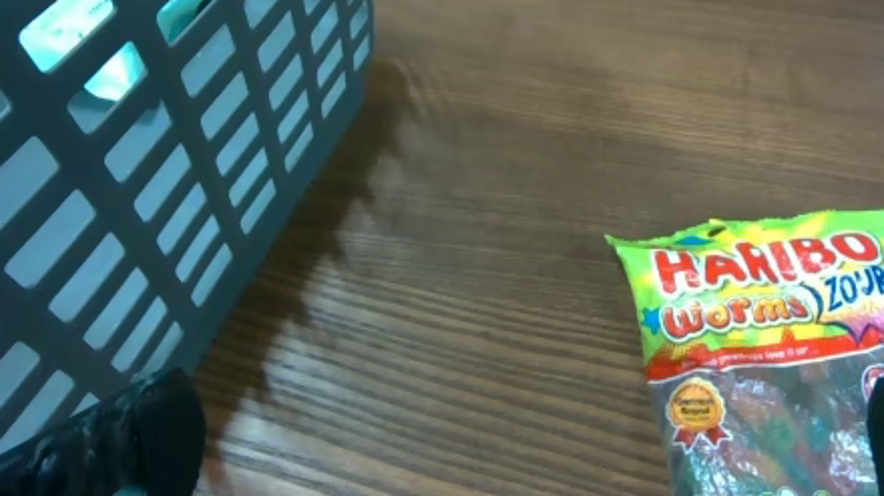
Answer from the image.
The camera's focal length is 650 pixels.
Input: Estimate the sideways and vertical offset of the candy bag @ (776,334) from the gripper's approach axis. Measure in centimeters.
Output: 10.3 centimeters to the right / 11.6 centimeters down
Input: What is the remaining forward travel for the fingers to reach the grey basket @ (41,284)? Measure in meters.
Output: approximately 0.069 meters
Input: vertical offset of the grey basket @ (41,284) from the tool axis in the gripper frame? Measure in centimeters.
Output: 3.0 centimeters down
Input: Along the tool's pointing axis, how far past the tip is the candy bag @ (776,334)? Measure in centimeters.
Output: approximately 15.2 centimeters
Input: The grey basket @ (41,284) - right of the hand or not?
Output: no
